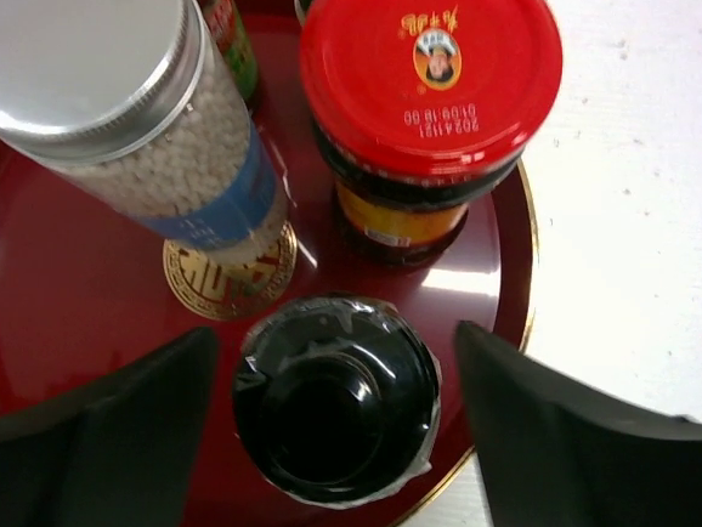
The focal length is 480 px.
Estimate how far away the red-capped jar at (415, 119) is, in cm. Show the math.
Real size ≈ 5.5 cm
Endpoints: (316, 119), (543, 119)
Size in pixels = 543 - 316 = 227 px
Depth = focal length · real size / size in pixels = 480 · 5.5 / 227 = 11.6 cm
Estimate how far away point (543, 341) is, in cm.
23.9
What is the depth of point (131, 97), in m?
0.102
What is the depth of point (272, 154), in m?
0.258
